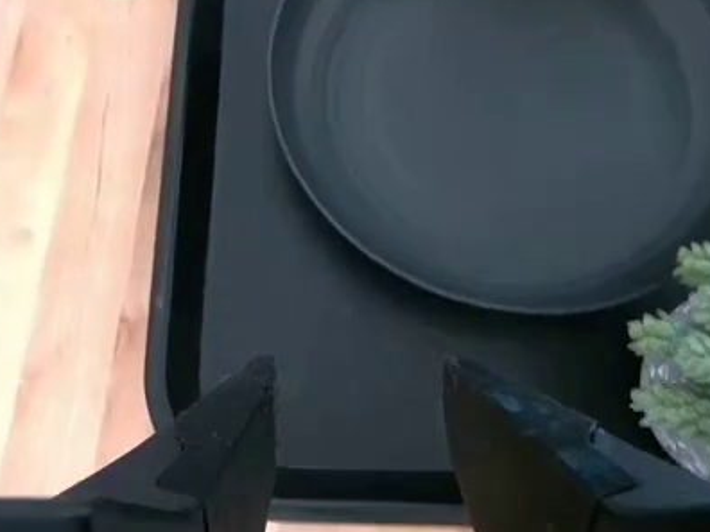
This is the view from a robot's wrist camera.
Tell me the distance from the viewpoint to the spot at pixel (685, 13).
about 324 millimetres
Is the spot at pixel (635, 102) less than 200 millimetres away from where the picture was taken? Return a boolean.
false
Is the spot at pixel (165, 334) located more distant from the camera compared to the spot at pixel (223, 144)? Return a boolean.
false
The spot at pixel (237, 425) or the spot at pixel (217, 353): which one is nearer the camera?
the spot at pixel (237, 425)
